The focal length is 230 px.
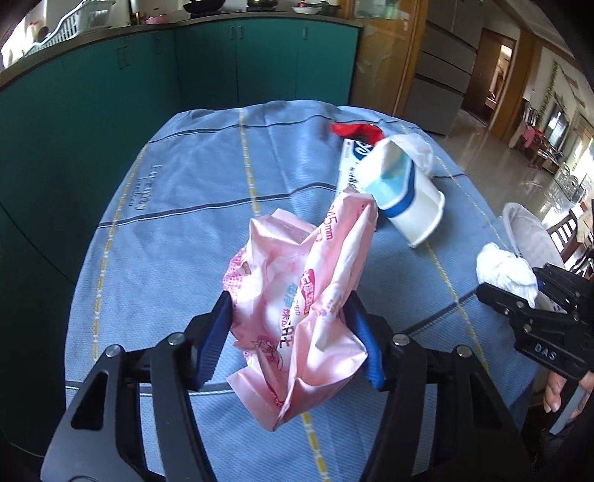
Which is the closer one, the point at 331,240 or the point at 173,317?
the point at 331,240

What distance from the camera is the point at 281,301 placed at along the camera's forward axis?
107mm

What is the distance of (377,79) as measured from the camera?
109.7cm

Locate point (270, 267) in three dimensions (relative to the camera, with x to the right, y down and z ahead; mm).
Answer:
(-8, 14, 112)

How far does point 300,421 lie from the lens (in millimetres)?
109

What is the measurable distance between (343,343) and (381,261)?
4.75 inches

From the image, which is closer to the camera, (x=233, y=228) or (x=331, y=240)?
(x=331, y=240)

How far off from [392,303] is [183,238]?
0.186 metres

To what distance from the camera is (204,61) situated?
3.724 ft

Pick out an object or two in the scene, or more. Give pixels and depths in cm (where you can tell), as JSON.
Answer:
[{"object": "crumpled pink plastic wrapper", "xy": [308, 296], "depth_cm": 9.9}, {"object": "blue tablecloth", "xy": [178, 230], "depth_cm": 19.6}, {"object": "flat box", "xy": [351, 163]}, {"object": "red scrap", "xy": [356, 130], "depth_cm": 28.2}]

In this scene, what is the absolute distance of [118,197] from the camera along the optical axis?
0.713ft

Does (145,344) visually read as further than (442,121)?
No

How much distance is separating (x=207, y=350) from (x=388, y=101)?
55.86 inches

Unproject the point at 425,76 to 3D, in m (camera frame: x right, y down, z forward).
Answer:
(1.062, -1.249, 1.177)

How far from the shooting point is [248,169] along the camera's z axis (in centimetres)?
25.7

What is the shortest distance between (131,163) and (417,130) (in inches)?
40.62

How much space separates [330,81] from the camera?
1.391 meters

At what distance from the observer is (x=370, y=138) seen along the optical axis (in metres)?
0.289
